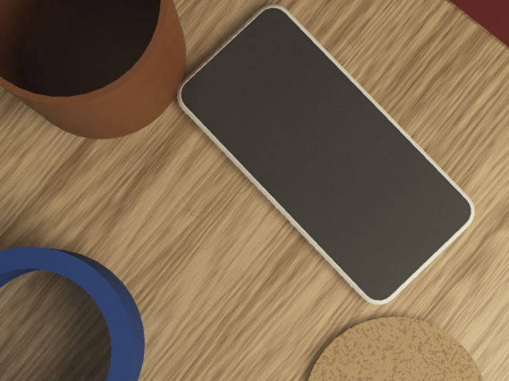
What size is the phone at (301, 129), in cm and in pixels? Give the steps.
True size ≈ 15.1 cm
Opposite edges: (221, 46), (430, 262)
Apparent size = √((430 − 221)² + (262 − 46)²) = 301 px
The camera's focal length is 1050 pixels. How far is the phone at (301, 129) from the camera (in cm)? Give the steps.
Depth = focal length × true size / apparent size = 1050 × 15.1 / 301 = 52.7 cm
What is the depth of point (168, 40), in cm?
44.9
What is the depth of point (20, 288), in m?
0.529
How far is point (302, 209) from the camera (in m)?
0.524
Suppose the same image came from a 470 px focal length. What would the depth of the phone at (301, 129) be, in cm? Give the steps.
Depth = focal length × true size / apparent size = 470 × 15.1 / 301 = 23.6 cm
